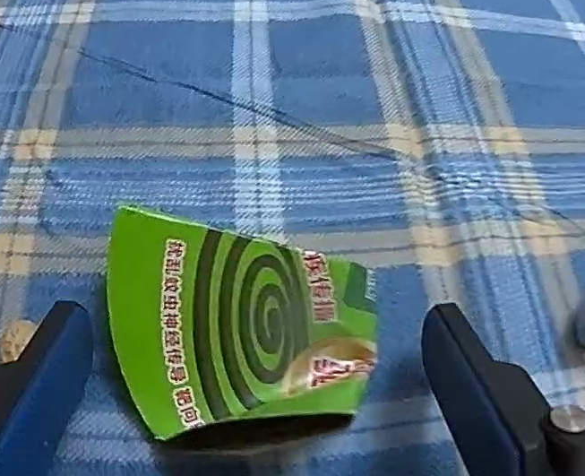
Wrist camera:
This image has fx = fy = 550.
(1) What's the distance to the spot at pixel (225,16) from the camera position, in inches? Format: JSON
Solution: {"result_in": 7.6}
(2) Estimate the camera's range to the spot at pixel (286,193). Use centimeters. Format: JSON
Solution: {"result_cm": 15.4}
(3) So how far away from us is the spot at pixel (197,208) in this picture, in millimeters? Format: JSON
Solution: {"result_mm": 148}
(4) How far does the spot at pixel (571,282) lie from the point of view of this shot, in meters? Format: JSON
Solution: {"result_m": 0.147}
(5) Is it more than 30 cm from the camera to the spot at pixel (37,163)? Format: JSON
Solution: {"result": false}
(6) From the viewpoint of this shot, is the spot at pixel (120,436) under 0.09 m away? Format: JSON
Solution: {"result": false}
